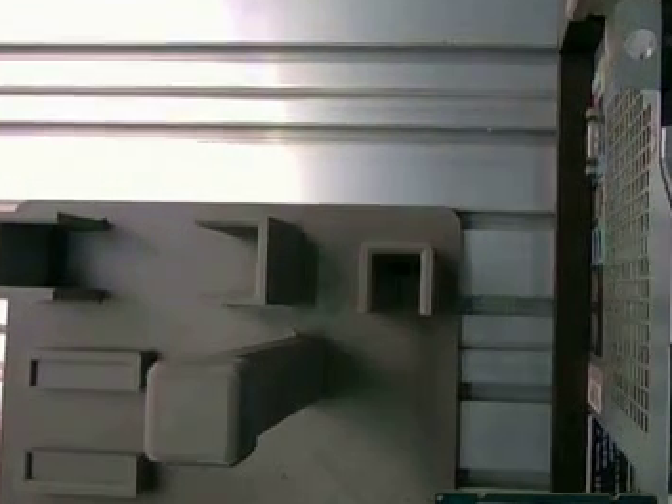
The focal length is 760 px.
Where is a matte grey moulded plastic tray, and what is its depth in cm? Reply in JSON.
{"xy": [231, 424], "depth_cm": 20.9}
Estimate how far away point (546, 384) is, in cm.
34.5
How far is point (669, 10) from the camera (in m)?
0.200
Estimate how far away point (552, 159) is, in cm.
35.0
